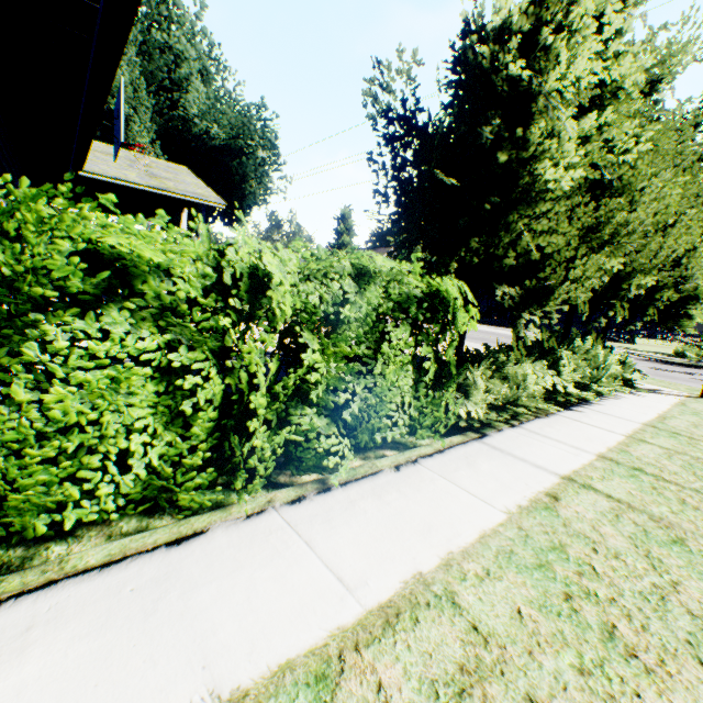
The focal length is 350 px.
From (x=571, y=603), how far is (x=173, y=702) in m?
2.38

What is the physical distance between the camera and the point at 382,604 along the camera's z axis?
7.07 ft

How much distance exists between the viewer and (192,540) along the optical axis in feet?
8.21

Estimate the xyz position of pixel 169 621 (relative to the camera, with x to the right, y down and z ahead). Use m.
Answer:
(-0.99, 1.47, 1.92)

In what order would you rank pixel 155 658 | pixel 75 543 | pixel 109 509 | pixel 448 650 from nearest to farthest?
1. pixel 155 658
2. pixel 448 650
3. pixel 109 509
4. pixel 75 543

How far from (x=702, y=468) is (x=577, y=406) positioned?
8.35 ft

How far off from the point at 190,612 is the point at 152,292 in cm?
187

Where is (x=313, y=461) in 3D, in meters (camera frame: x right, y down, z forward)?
(-0.38, 1.10, 3.50)

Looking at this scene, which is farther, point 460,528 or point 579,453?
point 579,453

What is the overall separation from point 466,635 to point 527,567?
2.87 feet

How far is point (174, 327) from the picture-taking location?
241 cm

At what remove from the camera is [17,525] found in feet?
6.69

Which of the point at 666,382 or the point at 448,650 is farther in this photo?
the point at 666,382

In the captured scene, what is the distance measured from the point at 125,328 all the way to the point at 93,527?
1648mm

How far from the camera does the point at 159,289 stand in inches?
86.2

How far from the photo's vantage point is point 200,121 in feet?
81.2

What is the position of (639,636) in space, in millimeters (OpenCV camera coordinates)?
(1753, 1733, 2137)

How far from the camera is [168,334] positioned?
2.36m

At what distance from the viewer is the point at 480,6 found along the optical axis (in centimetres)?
478

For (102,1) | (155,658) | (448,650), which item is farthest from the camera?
(102,1)

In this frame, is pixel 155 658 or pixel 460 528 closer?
pixel 155 658

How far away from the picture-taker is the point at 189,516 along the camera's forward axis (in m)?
2.89

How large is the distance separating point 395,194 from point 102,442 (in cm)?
422
